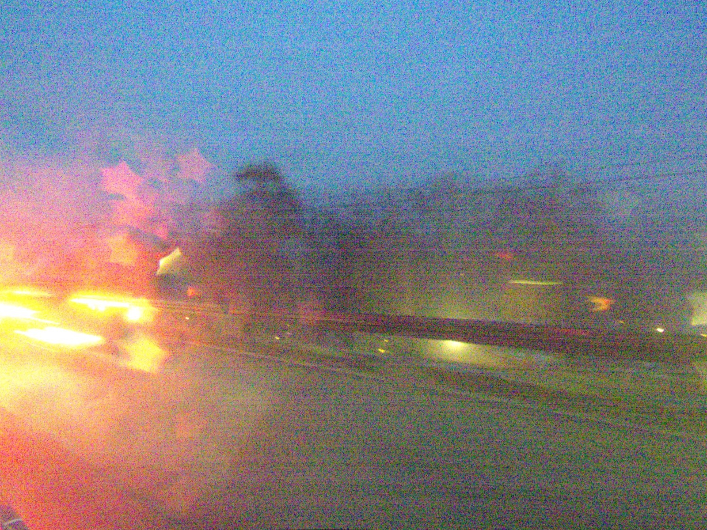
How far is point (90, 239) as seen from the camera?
2291 cm

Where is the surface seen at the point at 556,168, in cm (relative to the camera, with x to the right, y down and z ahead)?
(2133, -994, 4800)

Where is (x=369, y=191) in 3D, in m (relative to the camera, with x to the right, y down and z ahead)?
(2.14, -9.76, 60.80)

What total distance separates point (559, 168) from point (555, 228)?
21.6ft

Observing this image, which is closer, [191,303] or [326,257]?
[191,303]

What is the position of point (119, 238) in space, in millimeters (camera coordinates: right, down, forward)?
(-32091, -3510, 58743)

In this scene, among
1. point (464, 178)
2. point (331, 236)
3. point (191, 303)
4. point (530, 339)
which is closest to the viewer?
point (530, 339)

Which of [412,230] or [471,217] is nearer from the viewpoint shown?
[412,230]

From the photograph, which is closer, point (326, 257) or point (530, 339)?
point (530, 339)

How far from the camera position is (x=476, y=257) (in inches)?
2310

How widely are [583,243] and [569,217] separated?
721cm

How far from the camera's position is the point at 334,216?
6067 centimetres

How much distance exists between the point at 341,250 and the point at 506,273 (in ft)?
66.6

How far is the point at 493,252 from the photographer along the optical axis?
4846 cm

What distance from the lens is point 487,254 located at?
1914 inches

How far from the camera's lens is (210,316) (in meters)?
9.48

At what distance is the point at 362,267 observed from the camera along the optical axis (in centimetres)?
4768

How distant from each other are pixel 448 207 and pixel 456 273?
26.9 feet

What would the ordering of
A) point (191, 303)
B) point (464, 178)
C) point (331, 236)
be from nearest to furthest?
point (191, 303) → point (464, 178) → point (331, 236)

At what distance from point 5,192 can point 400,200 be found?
46.8 m

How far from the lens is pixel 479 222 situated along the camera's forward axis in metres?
58.8

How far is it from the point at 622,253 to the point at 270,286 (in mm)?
34077

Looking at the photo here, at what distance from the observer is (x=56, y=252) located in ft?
144
